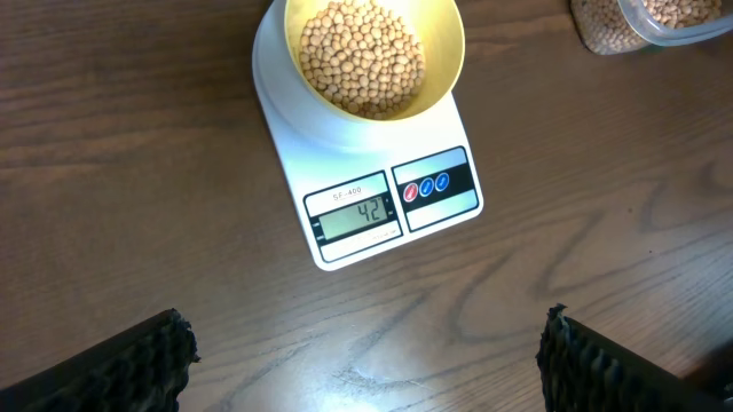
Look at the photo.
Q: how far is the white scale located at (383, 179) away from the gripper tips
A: roughly 8.1 inches
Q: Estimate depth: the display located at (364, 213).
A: roughly 11.5 inches
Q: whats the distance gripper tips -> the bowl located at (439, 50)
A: roughly 9.2 inches
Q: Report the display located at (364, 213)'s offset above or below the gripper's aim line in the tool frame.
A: down: 2.4 inches
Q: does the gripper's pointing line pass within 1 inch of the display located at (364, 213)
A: no
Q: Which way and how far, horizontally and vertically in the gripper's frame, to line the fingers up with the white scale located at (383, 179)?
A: right: 0.4 inches; down: 1.5 inches
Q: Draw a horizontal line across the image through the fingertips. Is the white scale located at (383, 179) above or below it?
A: above
